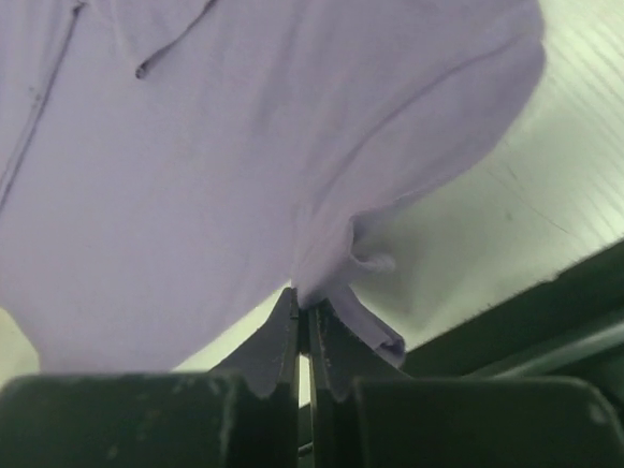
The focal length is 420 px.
I want to know how far point (522, 105) is from the camera. [centimeters] Reply in plain English. I'd estimate 22 cm.
If you measured from the camera, would point (614, 52) or point (512, 325) be closer? Reply in plain English. Point (614, 52), I think.
Between point (512, 325) and point (583, 78), how far is it in centimeters? Reply in plain English. My estimate is 14 cm.
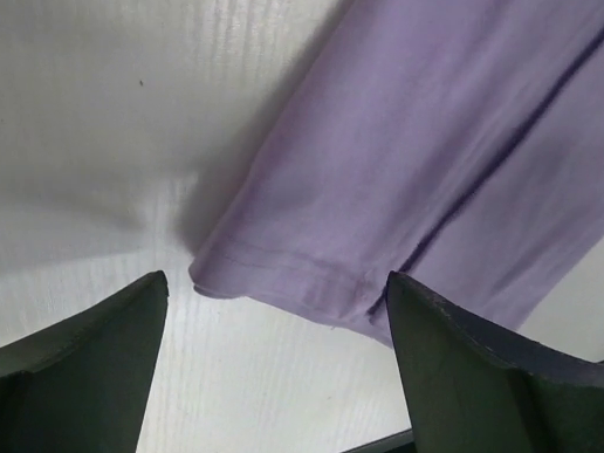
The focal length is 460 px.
I want to know how far point (100, 341) is from the camera. [centimeters] Reply in plain English. I'd estimate 9 cm.
If you measured from the camera, would point (108, 217) or point (31, 412) be closer? Reply in plain English. Point (31, 412), I think.
Between point (108, 217) and point (100, 341), how far is it in centimeters? Reply in plain English. My estimate is 6 cm.
